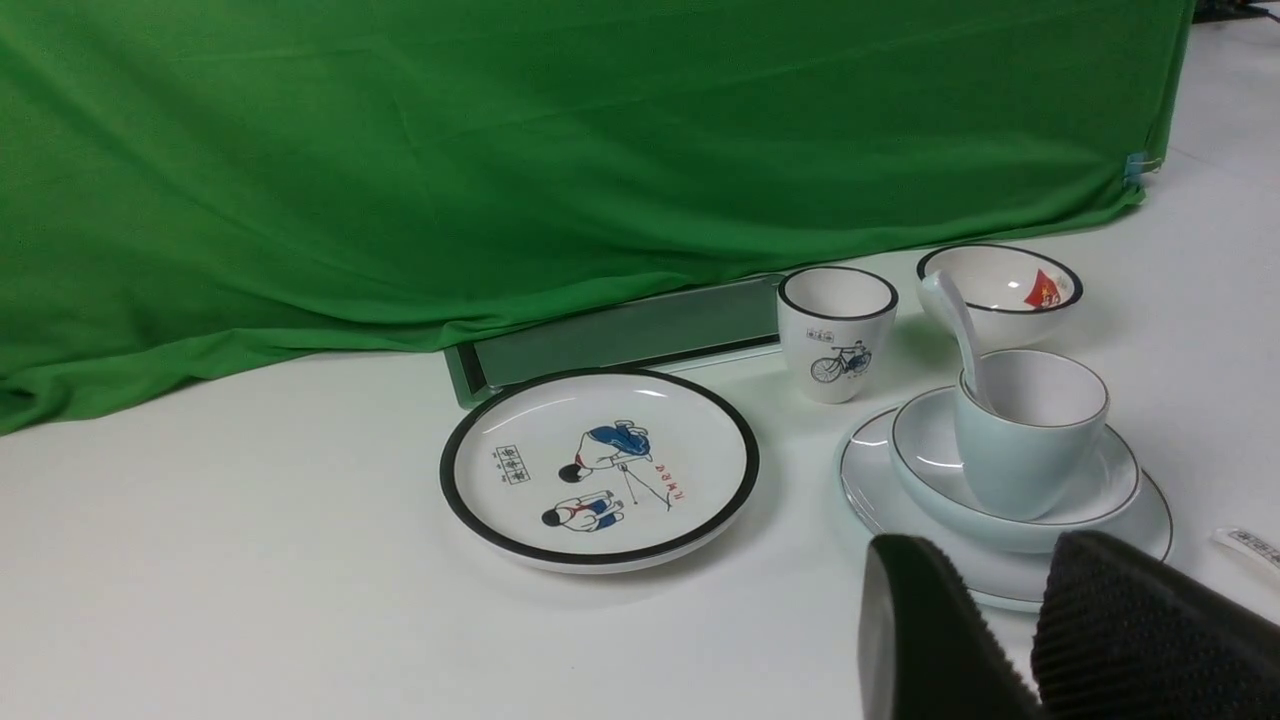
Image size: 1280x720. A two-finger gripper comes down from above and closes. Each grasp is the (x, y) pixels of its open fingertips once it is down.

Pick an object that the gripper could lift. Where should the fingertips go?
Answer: [[764, 325], [901, 338]]

